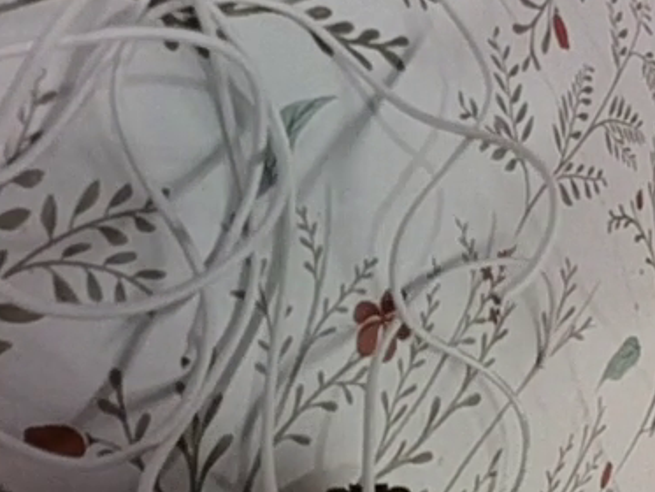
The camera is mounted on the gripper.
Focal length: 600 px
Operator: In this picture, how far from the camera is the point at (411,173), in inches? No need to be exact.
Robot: 5 in
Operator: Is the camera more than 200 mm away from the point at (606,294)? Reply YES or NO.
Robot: NO
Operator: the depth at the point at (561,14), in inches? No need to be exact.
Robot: 6 in
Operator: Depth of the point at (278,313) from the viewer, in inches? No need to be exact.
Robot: 4 in
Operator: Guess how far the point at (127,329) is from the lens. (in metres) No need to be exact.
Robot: 0.09 m
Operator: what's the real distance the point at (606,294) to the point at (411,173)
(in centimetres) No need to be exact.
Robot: 8 cm
